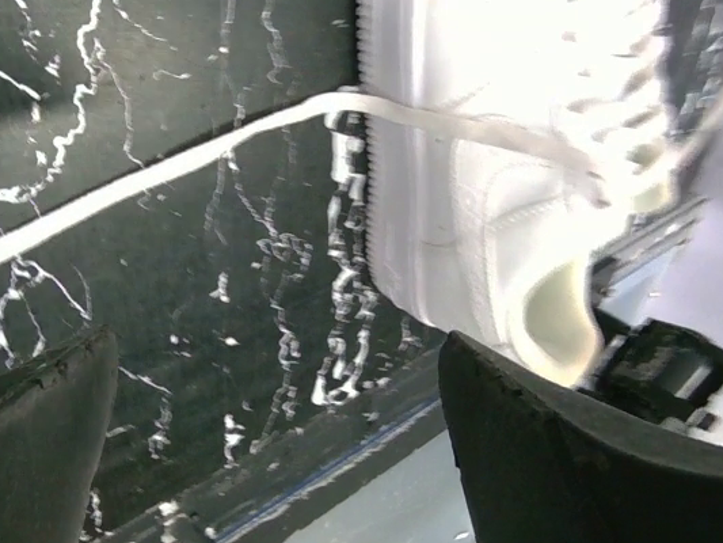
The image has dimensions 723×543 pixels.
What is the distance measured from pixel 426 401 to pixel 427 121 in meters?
0.297

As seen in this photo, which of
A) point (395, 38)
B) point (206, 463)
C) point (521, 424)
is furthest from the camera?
point (206, 463)

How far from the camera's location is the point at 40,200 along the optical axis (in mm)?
184

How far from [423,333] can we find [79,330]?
0.257 metres

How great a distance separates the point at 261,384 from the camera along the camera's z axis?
1.055 ft

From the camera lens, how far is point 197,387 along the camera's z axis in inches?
11.25

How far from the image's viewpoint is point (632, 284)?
720mm

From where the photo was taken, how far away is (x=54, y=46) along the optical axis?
6.51 inches

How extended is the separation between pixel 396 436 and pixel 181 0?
0.375 metres

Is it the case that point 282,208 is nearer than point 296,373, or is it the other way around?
point 282,208

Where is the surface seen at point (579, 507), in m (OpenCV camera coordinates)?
(0.029, 0.032, 0.084)

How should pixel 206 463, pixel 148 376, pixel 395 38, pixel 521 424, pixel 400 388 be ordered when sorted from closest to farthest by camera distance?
pixel 521 424
pixel 395 38
pixel 148 376
pixel 206 463
pixel 400 388

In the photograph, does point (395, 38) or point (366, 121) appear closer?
point (395, 38)

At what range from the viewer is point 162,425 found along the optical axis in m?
0.281

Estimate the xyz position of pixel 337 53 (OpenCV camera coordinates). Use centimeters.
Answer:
(-1.1, -9.1, 24.5)

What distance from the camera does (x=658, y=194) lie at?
25.6 centimetres

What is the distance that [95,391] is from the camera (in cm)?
12.6

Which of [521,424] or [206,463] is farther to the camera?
[206,463]

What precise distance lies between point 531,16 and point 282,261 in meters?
0.147

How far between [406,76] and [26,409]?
7.58 inches

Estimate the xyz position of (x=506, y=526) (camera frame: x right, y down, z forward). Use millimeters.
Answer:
(26, 46, 109)

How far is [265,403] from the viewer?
13.13 inches

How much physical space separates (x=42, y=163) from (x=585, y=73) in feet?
0.648
